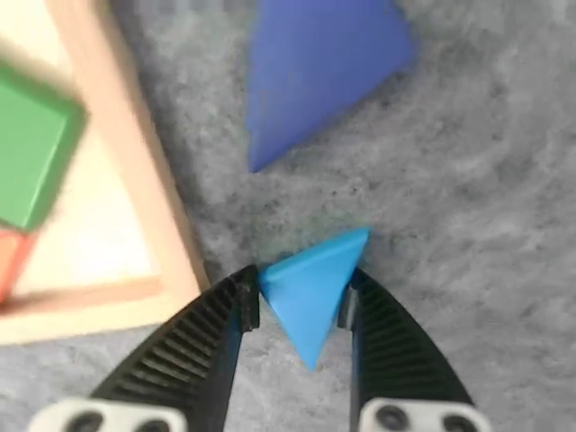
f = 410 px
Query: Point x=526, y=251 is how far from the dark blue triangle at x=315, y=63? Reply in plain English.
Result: roughly 0.078 m
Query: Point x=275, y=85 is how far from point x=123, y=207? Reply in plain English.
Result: roughly 0.055 m
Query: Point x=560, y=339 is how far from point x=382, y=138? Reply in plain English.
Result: roughly 0.089 m
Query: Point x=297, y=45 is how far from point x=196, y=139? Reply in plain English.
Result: roughly 0.035 m
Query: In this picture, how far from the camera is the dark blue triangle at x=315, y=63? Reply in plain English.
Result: Approximately 0.087 m.
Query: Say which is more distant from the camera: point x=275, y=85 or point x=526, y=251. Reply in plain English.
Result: That's point x=526, y=251.
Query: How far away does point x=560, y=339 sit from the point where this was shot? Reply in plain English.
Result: That's 0.127 m.
